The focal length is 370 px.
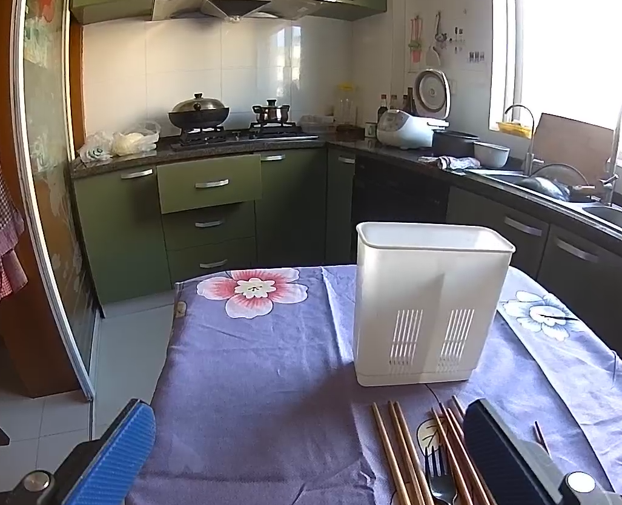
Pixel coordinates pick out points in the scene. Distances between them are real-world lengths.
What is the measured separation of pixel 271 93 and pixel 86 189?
51.71 inches

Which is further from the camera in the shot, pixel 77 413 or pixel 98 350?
pixel 98 350

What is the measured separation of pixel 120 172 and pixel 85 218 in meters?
0.28

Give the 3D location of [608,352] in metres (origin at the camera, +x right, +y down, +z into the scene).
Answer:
(0.430, 0.126, 0.394)

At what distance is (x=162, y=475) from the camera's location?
0.837ft

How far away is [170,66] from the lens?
192.4 cm

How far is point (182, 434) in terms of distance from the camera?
0.30 metres

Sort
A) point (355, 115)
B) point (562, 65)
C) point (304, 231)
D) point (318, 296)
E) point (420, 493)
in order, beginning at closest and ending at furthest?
point (420, 493) → point (318, 296) → point (562, 65) → point (304, 231) → point (355, 115)

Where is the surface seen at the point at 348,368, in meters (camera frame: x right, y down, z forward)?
(0.042, 0.127, 0.395)

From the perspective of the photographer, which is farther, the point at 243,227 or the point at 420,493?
the point at 243,227

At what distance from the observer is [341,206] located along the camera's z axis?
1885 millimetres

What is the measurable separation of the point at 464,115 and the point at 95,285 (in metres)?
2.06

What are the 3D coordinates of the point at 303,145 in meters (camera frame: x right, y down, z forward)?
(-0.039, -0.551, 1.863)

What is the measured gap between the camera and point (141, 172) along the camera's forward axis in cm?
156.3

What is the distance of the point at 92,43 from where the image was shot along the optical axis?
5.424 ft

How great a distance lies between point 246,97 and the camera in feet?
7.20

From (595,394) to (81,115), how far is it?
7.750ft

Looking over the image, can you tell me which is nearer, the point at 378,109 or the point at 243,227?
the point at 243,227

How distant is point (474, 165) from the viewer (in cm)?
127.7

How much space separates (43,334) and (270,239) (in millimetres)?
1233

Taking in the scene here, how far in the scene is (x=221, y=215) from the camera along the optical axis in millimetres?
1813

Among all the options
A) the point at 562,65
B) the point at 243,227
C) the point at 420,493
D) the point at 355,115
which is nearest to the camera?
the point at 420,493

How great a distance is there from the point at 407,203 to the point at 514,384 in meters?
1.11
